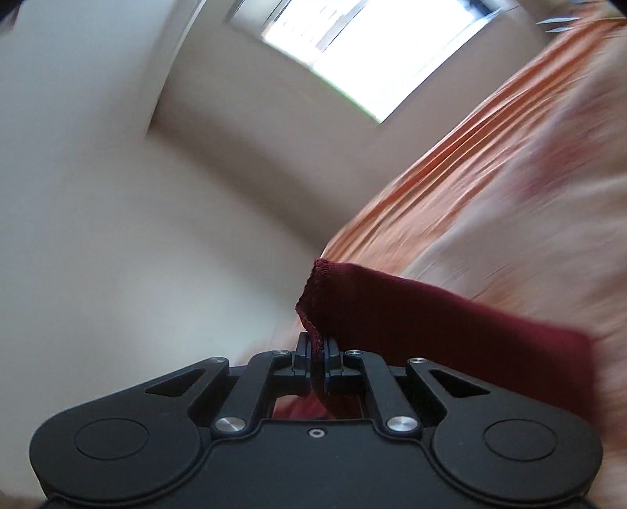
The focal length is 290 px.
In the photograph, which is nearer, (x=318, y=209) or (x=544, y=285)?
(x=544, y=285)

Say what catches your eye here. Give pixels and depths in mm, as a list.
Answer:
- quilt (529, 204): 311 mm

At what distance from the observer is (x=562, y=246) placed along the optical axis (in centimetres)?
23.7

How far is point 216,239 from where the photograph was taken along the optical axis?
2.244 m

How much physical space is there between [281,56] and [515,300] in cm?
239.4

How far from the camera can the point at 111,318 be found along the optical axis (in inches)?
56.01

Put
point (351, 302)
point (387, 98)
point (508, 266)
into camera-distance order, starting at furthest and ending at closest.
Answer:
1. point (387, 98)
2. point (508, 266)
3. point (351, 302)

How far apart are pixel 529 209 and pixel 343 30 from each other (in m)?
2.317

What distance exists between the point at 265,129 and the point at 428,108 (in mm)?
1322

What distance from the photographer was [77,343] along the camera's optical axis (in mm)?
1205

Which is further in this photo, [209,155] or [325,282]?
[209,155]

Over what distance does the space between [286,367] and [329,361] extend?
16 mm

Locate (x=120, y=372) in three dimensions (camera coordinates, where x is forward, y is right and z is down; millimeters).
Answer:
(1303, -1144, 600)

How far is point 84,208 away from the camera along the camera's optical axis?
159.3 cm

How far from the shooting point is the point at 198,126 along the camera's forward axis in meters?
2.264

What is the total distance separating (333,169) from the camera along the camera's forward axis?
7.758 ft

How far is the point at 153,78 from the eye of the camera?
1888mm

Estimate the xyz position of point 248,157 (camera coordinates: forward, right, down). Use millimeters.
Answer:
(2395, -634, -974)
